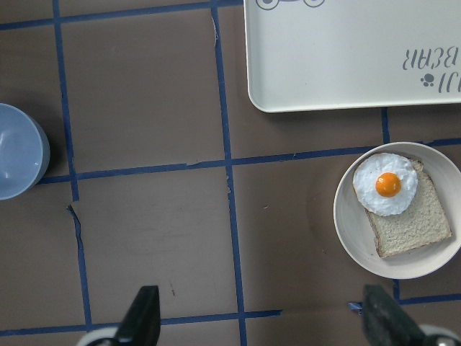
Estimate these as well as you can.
Query: Gripper needs to face the egg. What's the shift across and up/down?
[A] left by 7.8 inches / up by 0.5 inches
[B] right by 7.8 inches / up by 0.5 inches
Result: B
Query: Does the plate at column 418, row 262 lie left or right of the jaws?
[A] right
[B] left
Result: A
Query: is the bread more right than the gripper fingers
[A] No
[B] Yes
Result: B
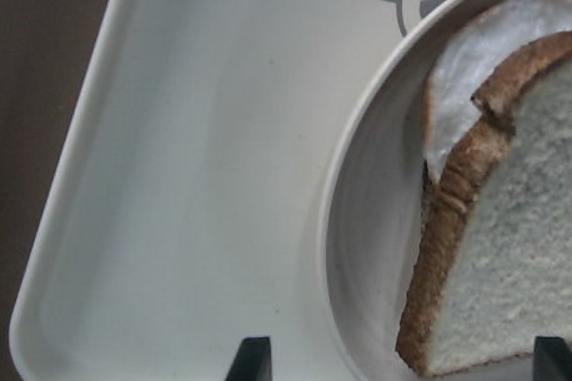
Query: Gripper needs to face the bread at column 555, row 192. What's the shift across and up/down?
[A] right by 2.3 inches / up by 1.5 inches
[B] left by 2.3 inches / down by 1.5 inches
[C] left by 2.3 inches / up by 1.5 inches
[D] right by 2.3 inches / down by 1.5 inches
Result: A
Query: Does the egg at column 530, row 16 lie left or right of the jaws?
[A] right
[B] left
Result: A
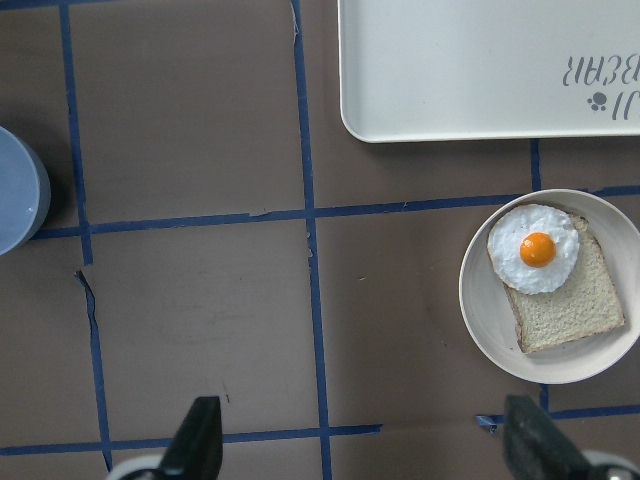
Query: Gripper needs to face the egg. What's the shift across and up/down?
[A] right by 7.6 inches / down by 1.0 inches
[B] left by 7.6 inches / up by 1.0 inches
[C] left by 7.6 inches / down by 1.0 inches
[D] right by 7.6 inches / up by 1.0 inches
Result: D
Query: Does the bread lie left or right of the jaws?
[A] right
[B] left
Result: A
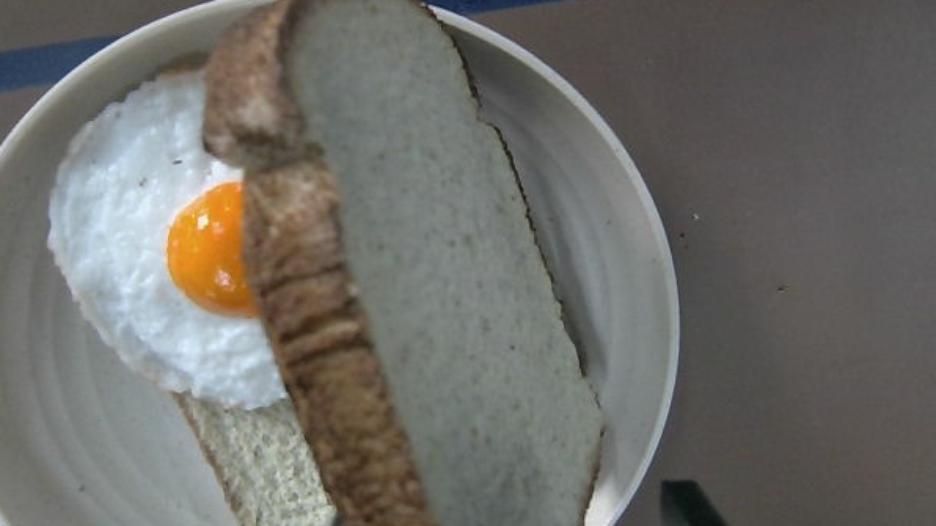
Query: Gripper needs to face the bread at column 446, row 405. What's the shift across and up/down?
[A] left by 0.6 inches / down by 1.4 inches
[B] left by 0.6 inches / up by 1.4 inches
Result: B
Query: Does the plate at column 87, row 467 lie left or right of the jaws?
[A] left
[B] right
Result: A
